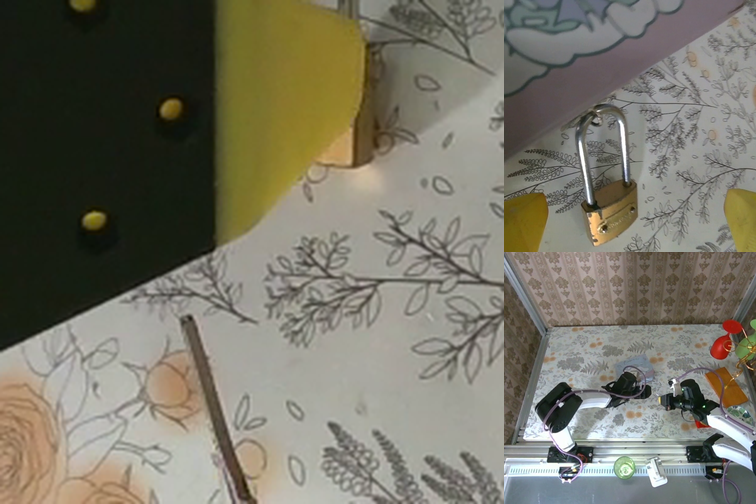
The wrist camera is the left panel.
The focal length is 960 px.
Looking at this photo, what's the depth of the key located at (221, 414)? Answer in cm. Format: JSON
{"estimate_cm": 20.6}
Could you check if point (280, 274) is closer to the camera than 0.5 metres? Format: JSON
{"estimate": true}
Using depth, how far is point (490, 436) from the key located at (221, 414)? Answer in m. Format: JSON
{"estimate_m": 0.059}
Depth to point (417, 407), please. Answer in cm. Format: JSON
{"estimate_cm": 18.6}
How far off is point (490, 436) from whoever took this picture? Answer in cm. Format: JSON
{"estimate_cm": 17.6}
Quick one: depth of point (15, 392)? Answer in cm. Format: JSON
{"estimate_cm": 24.9}
